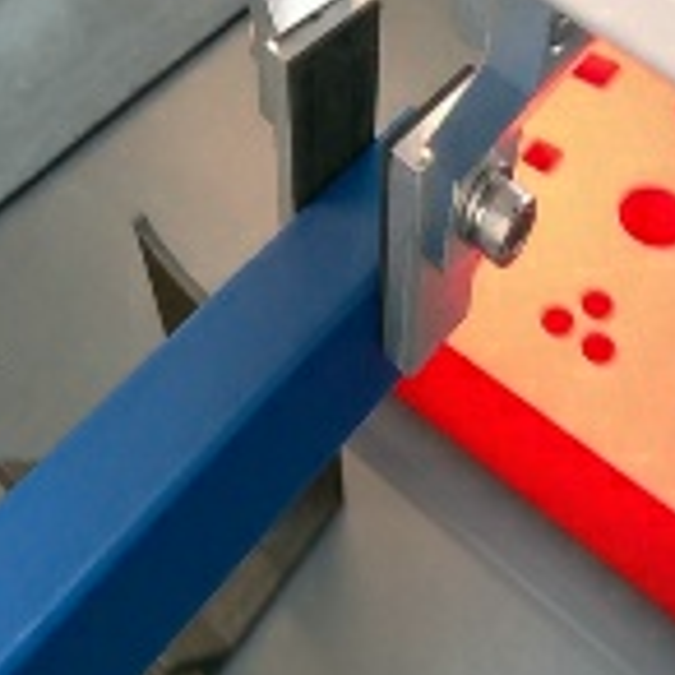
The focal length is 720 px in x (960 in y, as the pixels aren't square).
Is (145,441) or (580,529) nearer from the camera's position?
(145,441)

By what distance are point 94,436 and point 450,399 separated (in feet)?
0.763

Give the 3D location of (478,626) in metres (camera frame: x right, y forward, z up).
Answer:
(0.061, 0.305, -0.094)

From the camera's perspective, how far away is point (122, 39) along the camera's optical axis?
525mm

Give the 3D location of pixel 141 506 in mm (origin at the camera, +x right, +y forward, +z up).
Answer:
(-34, 123, -22)

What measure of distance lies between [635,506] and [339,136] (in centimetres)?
19.1

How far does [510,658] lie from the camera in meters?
0.296

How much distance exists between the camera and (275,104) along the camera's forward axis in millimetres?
153

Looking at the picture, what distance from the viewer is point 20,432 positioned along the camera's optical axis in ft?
1.248

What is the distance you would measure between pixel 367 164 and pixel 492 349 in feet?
0.554

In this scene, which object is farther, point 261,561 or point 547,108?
point 547,108

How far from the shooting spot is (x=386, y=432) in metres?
0.362

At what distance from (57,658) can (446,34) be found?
491mm

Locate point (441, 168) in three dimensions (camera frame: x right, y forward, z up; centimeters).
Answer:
(1.8, 12.5, 2.1)

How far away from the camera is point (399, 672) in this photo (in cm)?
29.7

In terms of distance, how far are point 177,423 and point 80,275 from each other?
33.5cm

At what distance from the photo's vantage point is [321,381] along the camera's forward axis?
0.481ft

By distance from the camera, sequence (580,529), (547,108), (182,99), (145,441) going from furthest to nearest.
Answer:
(182,99)
(547,108)
(580,529)
(145,441)

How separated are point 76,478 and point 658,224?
0.329 m

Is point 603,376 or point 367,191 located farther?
point 603,376

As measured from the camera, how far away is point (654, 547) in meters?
0.288

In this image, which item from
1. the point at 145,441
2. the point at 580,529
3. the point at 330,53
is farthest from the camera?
the point at 580,529

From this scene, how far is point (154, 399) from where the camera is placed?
0.135m
